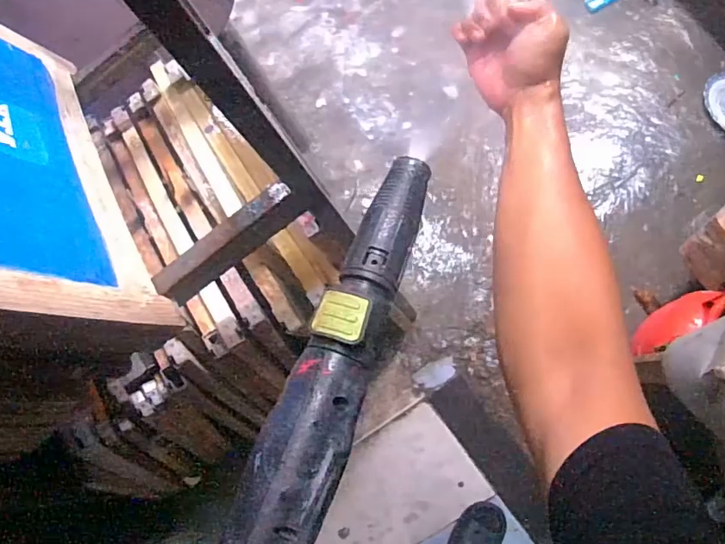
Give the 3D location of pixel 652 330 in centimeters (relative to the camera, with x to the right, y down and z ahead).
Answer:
(62.2, 13.2, 102.0)

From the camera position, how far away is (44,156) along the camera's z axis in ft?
1.59

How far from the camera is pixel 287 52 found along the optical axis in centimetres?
171.9

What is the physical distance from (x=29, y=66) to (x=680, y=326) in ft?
3.89

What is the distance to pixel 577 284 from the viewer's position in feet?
1.02

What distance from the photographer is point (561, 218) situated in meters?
0.33

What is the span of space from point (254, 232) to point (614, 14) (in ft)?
4.85

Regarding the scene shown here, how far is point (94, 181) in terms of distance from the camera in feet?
1.79

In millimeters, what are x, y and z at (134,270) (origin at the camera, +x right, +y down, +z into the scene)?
(-239, 0, 522)

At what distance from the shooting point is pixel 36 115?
1.692ft

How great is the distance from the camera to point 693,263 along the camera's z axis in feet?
3.45

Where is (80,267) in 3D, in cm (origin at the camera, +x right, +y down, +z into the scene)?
(-26.0, -0.1, 44.0)

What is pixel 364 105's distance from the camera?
1586 millimetres

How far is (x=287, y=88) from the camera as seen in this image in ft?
5.54

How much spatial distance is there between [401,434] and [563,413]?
42.82 inches
